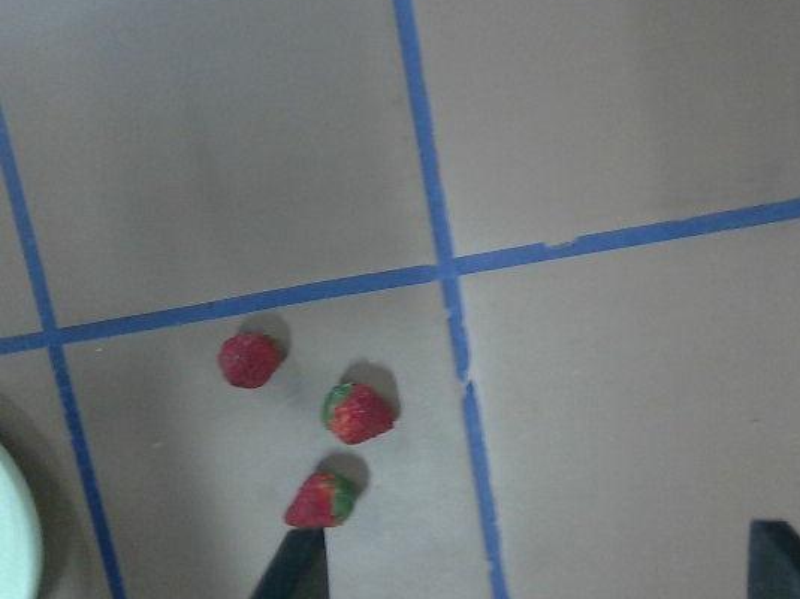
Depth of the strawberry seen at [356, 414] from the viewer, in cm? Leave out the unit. 36
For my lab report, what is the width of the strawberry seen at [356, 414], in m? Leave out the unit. 0.03
